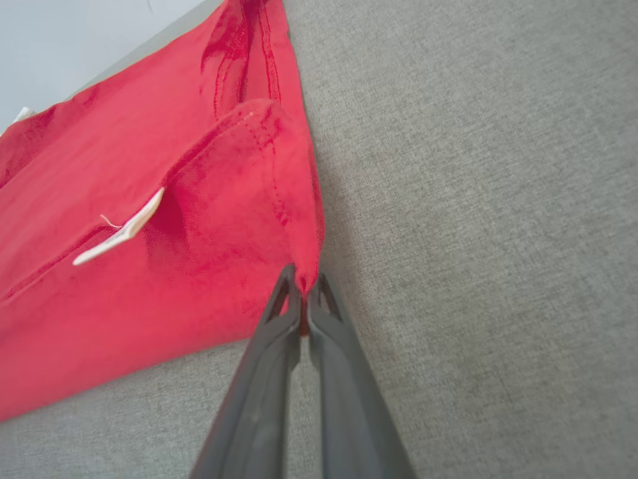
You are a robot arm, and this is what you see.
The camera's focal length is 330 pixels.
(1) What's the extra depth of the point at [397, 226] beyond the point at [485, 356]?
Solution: 2.4 centimeters.
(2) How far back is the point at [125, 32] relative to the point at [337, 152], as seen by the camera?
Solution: 36.6 centimeters.
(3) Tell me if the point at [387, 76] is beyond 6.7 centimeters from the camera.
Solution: Yes.
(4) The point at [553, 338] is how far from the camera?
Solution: 9.0 centimeters.
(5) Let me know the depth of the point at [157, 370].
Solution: 13.9 centimeters.
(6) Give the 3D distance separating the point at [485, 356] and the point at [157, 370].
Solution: 13.1 centimeters.
